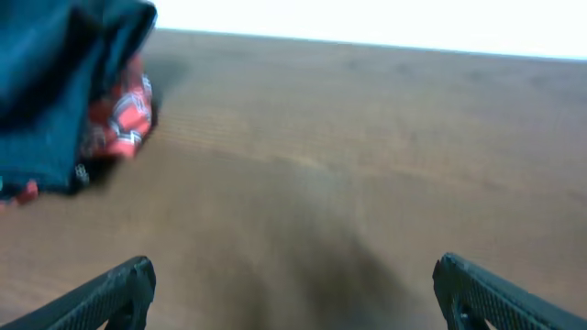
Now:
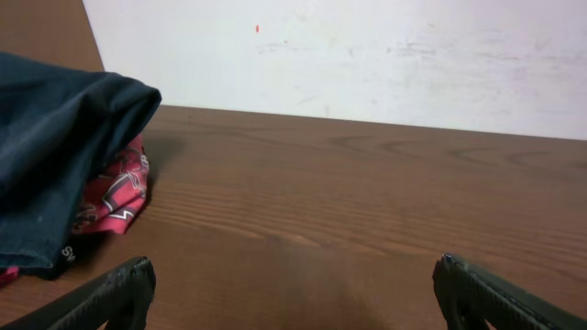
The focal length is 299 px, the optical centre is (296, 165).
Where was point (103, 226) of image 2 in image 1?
[112, 149]
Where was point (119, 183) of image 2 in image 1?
[123, 106]
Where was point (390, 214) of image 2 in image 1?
[400, 137]
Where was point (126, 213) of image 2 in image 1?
[133, 136]
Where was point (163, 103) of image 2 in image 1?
[163, 24]
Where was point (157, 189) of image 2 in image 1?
[162, 113]
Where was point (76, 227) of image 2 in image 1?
[85, 148]
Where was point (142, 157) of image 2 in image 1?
[144, 80]
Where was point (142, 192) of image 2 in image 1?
[147, 116]
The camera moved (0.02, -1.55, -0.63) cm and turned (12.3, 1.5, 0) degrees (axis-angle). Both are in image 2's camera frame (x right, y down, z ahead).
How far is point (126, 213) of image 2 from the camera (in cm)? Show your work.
Same point in image 1: (133, 136)
Lens distortion: small
Corrected for the turn = (133, 136) rotated by (-12.3, -1.5, 0) degrees = (122, 200)
Shift in y = 200 - 213 = -13 px
Pixels from centre = 200 - 165 = 35 px
Depth = (focal length · move down - pixels from centre · move ahead) / shift = (299 · (-1.55) - 35 · (-0.63)) / (-13) = (-463.45 - (-22.05)) / (-13) = -441.4 / (-13) = 34.0 cm
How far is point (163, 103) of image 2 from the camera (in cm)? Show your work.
Same point in image 1: (163, 24)
Lens distortion: small
Corrected for the turn = (163, 24) rotated by (-12.3, -1.5, 0) degrees = (164, 95)
Shift in y = 95 - 103 = -8 px, too small to triangulate
Estimated depth ≈ 67.1 cm
